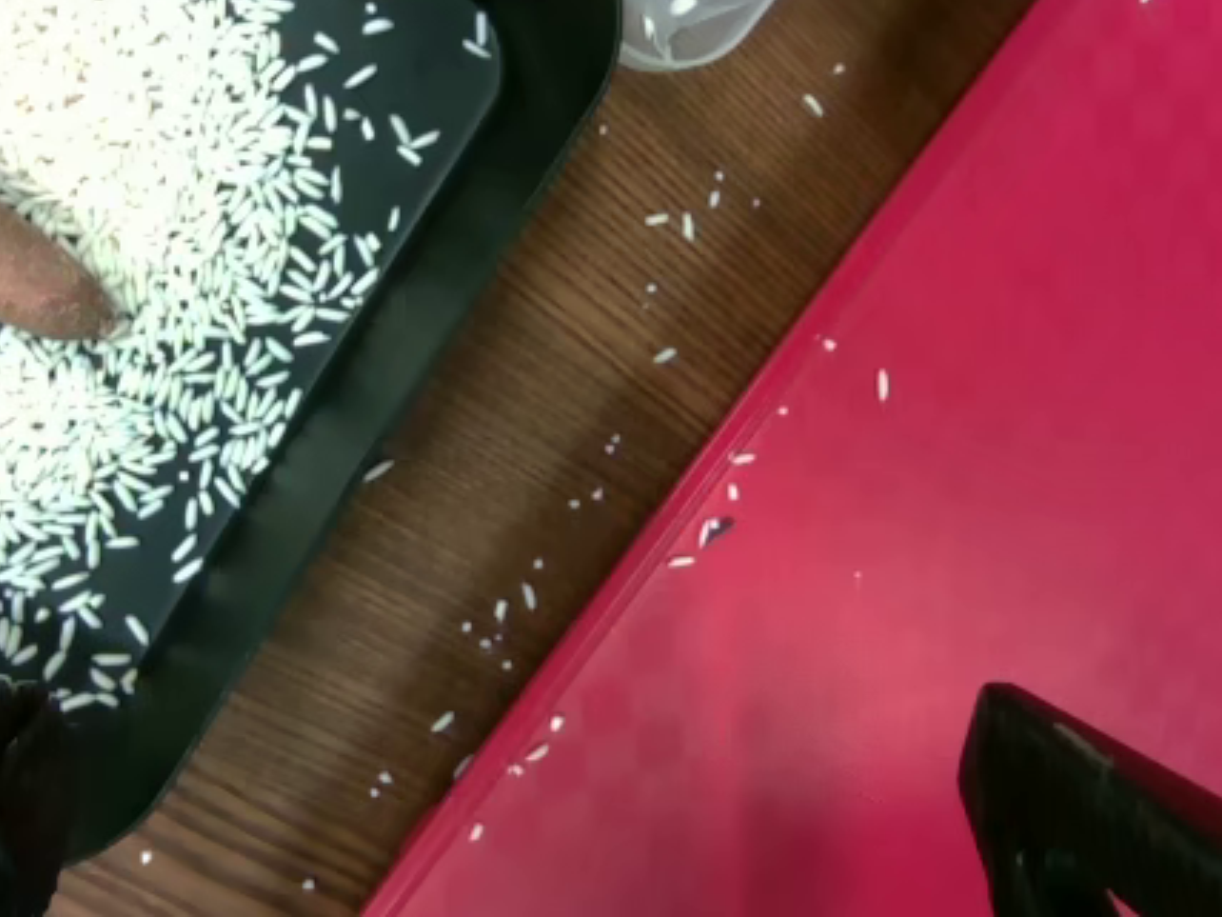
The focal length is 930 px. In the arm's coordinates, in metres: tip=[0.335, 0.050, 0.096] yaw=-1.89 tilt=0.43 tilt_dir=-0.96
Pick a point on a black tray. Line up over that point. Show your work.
Black tray: at (466, 232)
Spot straight below the gripper: (382, 507)
Gap right in the picture ≈ 0.014 m
Gap up in the picture ≈ 0.056 m
Picture right, in the arm's axes = (cos(yaw), sin(yaw)) = (cos(-1.89), sin(-1.89)) = (-0.314, -0.949)
Picture up, in the arm's axes = (-sin(yaw), cos(yaw)) = (0.949, -0.314)
Move = gap right × picture right + gap up × picture up = 0.014 × (-0.314, -0.949) + 0.056 × (0.949, -0.314) = (0.049, -0.031) m
New position = tip + move = (0.335, 0.050) + (0.049, -0.031) = (0.384, 0.019) m
Distance to move = √(0.049² + (-0.031)²) = 0.058 m
Already lined up (within 0.02 m)? 0.058 ≥ 0.02, so no
